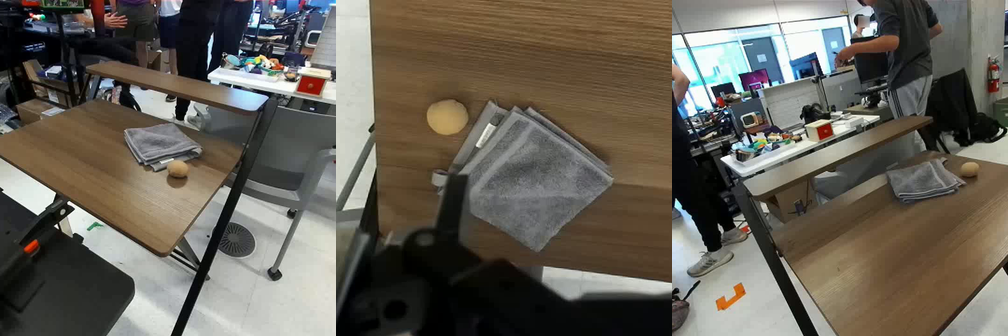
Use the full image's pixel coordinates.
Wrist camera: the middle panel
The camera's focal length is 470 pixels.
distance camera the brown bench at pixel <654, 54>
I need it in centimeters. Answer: 56 centimeters
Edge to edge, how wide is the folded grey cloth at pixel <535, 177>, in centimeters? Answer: 17 centimeters
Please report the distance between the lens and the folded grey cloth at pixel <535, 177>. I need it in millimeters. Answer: 647 millimeters
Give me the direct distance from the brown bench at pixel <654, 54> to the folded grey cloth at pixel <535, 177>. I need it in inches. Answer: 9 inches
